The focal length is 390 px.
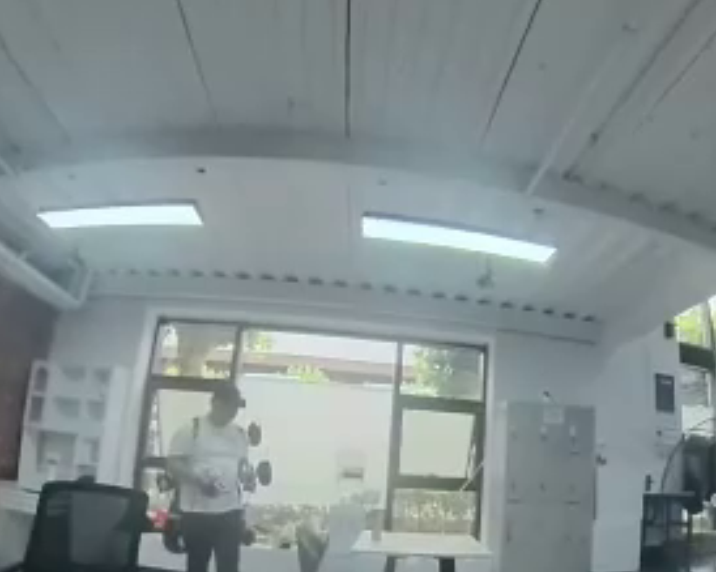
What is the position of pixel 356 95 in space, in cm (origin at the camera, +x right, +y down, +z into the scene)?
(-4.5, -131.4, 285.1)

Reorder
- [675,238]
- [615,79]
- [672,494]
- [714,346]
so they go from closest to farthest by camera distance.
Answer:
1. [615,79]
2. [675,238]
3. [672,494]
4. [714,346]

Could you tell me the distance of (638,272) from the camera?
13.323 feet

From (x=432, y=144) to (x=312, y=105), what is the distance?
911 mm

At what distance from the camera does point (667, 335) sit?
5524mm

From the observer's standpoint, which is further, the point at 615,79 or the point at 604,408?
the point at 604,408

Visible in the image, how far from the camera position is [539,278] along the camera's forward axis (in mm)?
4610

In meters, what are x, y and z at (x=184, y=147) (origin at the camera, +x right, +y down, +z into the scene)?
(-1.326, -1.093, 3.184)

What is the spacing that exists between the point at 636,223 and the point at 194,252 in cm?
469.8

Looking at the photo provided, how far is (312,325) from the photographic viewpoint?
18.906 ft

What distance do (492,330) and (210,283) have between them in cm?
390.4

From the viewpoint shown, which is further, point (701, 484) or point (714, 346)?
point (714, 346)

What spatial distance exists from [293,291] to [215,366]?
1.53 metres

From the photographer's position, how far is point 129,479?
4821 millimetres

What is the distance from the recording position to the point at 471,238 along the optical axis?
3311mm

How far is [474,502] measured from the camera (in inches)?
188.41

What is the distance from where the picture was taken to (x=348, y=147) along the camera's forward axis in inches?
124.01

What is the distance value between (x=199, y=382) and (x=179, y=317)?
0.98m

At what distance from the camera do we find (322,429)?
5230 mm

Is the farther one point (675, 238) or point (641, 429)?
point (641, 429)

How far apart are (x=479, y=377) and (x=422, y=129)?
3774 millimetres

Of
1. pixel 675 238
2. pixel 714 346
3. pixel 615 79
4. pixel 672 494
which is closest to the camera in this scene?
pixel 615 79

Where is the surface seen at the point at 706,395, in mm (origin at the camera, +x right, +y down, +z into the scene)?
(6438, 1609, 5456)
